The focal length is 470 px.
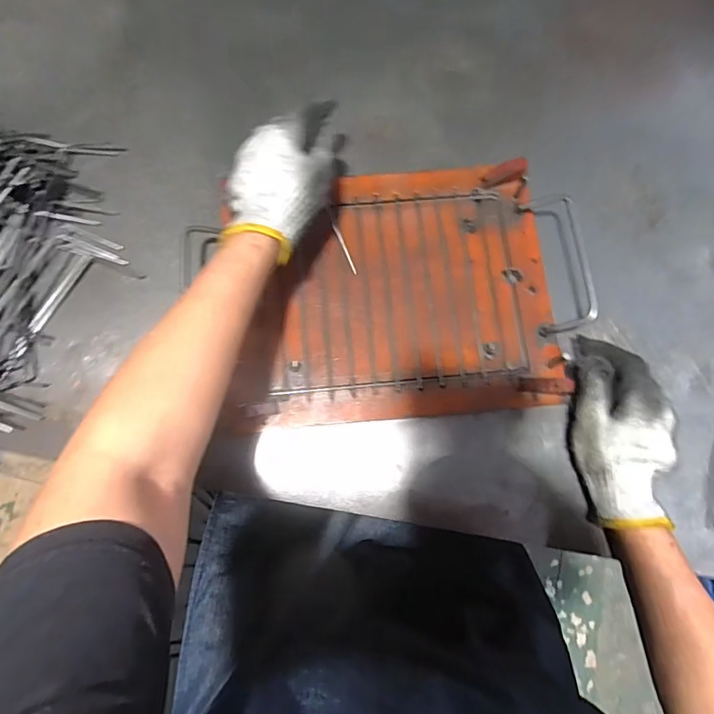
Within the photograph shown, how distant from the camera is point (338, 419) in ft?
1.364

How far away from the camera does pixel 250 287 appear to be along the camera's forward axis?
331mm

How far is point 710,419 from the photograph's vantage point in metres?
0.427

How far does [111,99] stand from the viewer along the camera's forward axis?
50.8 centimetres

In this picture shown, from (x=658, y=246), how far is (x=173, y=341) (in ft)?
1.536

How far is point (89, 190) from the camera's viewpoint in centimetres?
47.4

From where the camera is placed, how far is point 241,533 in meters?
0.564

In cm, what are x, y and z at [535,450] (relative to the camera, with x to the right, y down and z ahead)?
(16.4, 8.6, 42.7)

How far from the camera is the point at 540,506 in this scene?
1.364 ft

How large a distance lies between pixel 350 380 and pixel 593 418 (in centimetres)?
20.7

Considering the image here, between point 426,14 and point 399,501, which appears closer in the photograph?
point 399,501

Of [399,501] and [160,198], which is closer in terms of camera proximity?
[399,501]

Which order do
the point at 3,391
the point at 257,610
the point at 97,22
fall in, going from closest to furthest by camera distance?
the point at 3,391
the point at 257,610
the point at 97,22

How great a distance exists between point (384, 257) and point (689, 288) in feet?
1.016

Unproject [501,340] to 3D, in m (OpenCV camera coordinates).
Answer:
(0.135, -0.015, 0.437)

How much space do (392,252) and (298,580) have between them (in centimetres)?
35.0

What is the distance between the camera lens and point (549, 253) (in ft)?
1.567

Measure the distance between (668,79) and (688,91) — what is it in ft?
0.091

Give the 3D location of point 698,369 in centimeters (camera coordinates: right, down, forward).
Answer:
(32.5, 1.2, 44.3)

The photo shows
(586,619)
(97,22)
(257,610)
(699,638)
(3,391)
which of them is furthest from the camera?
(586,619)

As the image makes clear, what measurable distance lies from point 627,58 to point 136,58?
0.568 m

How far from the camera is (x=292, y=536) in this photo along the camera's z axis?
0.544 meters

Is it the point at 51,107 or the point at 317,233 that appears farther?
the point at 51,107
